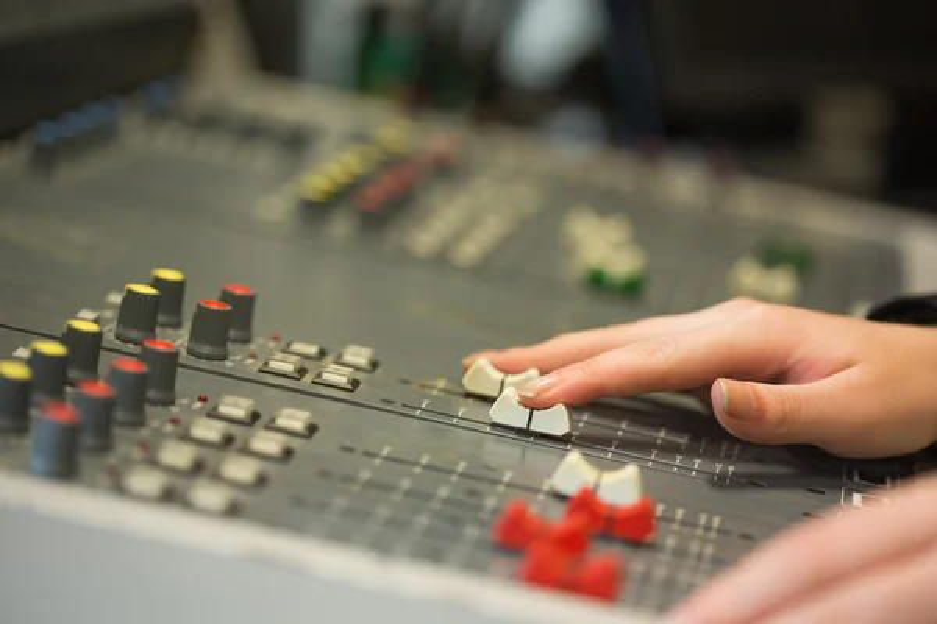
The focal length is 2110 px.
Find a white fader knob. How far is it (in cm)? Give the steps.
Pixel: (597, 481)
Edge pixels: (553, 471), (642, 489)
Apparent span = √((642 − 553)² + (489 − 471)²) = 91 px
Actual span ≈ 2.4 cm
Depth = focal length × actual span ÷ apparent span = 2110 × 2.4 ÷ 91 = 55.6 cm
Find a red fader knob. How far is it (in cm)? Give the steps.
Pixel: (539, 531)
Edge pixels: (495, 524), (591, 537)
Apparent span = √((591 − 495)² + (537 − 524)²) = 97 px
Actual span ≈ 2.4 cm
Depth = focal length × actual span ÷ apparent span = 2110 × 2.4 ÷ 97 = 52.2 cm
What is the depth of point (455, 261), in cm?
83.2
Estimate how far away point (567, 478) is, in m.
0.565
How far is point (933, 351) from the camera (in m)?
0.647
